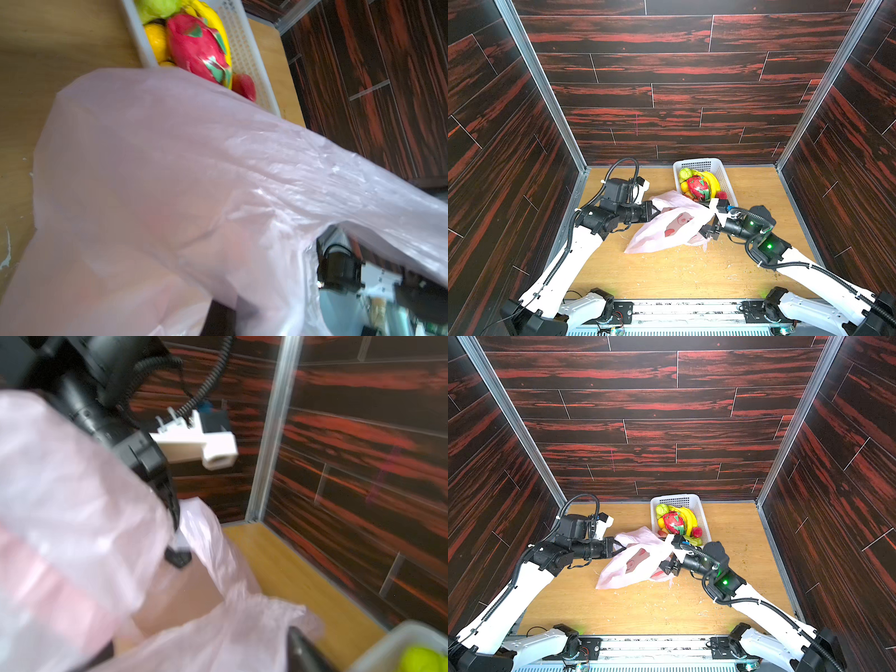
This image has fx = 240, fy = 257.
Sideways and up-down adjustment to point the claw at the green lumpy fruit seen at (431, 670)?
Translate 30.5 centimeters right and 23.1 centimeters down.
How far ahead of your fingertips is the green lumpy fruit seen at (431, 670), counting only the way the gripper faces?
11.9 centimeters ahead.
